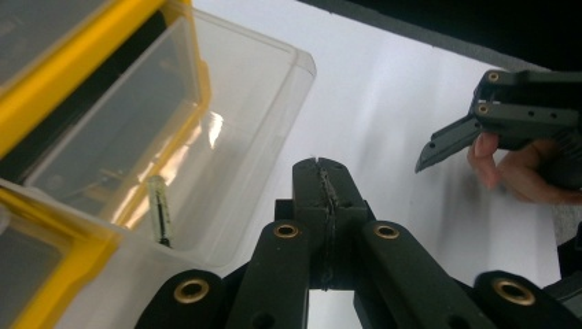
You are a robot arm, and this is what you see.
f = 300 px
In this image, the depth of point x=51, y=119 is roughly 12.0 centimetres.
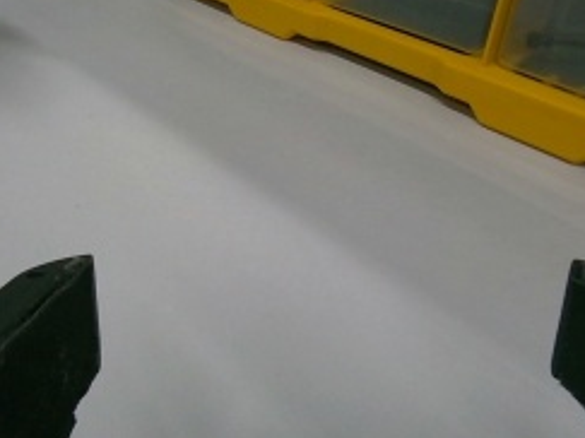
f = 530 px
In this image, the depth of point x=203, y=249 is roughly 19.7 centimetres.
